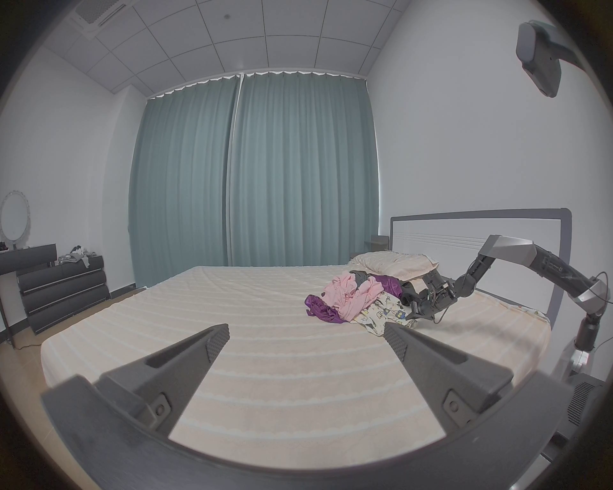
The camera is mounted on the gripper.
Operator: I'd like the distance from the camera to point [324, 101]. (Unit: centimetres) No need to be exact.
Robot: Depth: 167 centimetres.
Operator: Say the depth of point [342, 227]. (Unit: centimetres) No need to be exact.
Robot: It's roughly 188 centimetres from the lens.
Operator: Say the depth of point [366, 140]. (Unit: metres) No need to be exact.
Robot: Estimated at 1.76 metres.
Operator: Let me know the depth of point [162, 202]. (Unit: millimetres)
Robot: I'd say 1637 millimetres.
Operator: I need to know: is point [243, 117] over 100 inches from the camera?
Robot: No.
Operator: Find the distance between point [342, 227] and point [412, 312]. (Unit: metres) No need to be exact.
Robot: Straight line: 1.44 metres.
